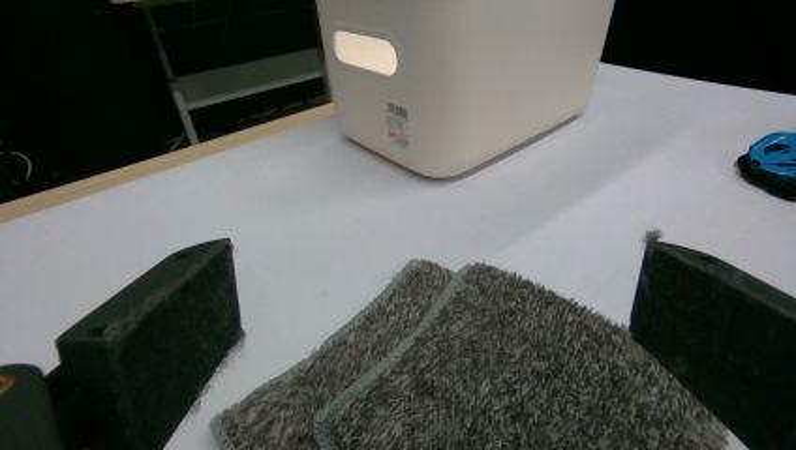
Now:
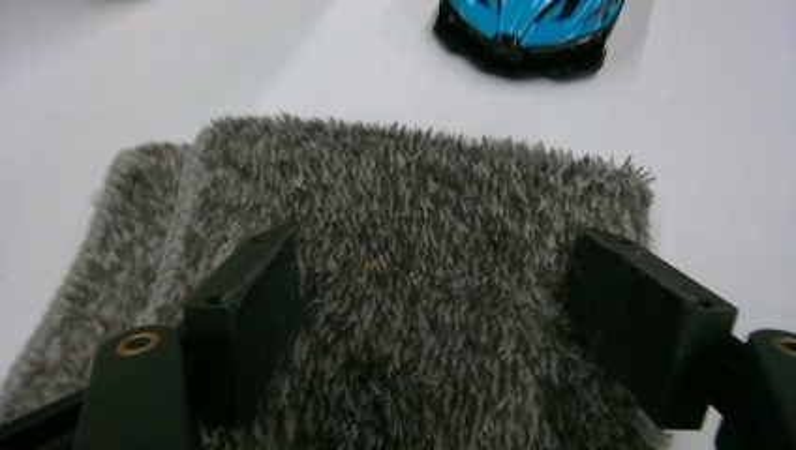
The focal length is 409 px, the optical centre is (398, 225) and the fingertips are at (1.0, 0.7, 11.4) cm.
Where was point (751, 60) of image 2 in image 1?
out of view
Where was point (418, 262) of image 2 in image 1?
[563, 376]
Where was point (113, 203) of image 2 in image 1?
[401, 281]
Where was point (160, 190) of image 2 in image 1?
[426, 285]
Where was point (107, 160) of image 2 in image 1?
[406, 259]
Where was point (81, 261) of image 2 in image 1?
[375, 302]
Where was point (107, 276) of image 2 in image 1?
[386, 315]
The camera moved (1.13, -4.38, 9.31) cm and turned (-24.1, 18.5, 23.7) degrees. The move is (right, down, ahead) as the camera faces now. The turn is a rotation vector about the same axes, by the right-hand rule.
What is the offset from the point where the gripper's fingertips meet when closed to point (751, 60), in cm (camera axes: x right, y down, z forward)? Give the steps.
Match in image 1: out of view, so can't triangulate
Depth by eye: about 15.3 cm
Right of the camera: about 13.4 cm
Down from the camera: about -6.2 cm
Offset = (right, down, depth) - fingertips = (13.4, -6.2, 15.3) - (1.0, 0.7, 11.4) = (12.4, -6.9, 3.9) cm
Would closing now pinch that exact spot? no
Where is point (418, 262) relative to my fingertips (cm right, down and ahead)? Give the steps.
Match in image 1: (563, 376)
Lens distortion: small
Without the rotation = (563, 376) rotated by (24.1, -18.5, -23.7) degrees = (429, 152)
Parallax in y = 152 - 262 = -110 px
Pixels from centre = 152 - 225 = -73 px
Depth = (focal length * move down - pixels from centre * move ahead) / parallax = (409 * (-4.38) - (-73) * 9.31) / (-110) = (-1791.42 - (-679.63)) / (-110) = -1111.79 / (-110) = 10.1 cm
Right of the camera = (x - centre x) * depth / focal length = (418 - 398) * 10.1 / 409 = 0.5 cm
Down from the camera = (y - centre y) * depth / focal length = (262 - 225) * 10.1 / 409 = 0.9 cm
Offset = (right, down, depth) - fingertips = (0.5, 0.9, 10.1) - (1.0, 0.7, 11.4) = (-0.5, 0.2, -1.3) cm
Would closing now pinch that exact spot? yes
